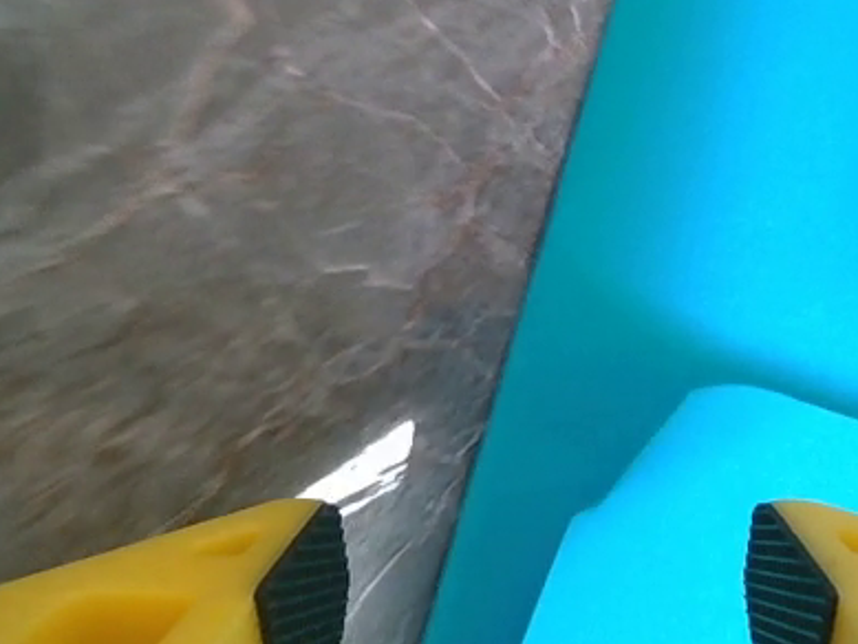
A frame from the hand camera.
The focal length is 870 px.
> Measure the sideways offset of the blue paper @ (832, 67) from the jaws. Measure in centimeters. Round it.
right 4 centimeters
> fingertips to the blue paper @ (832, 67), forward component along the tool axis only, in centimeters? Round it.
~6 centimeters
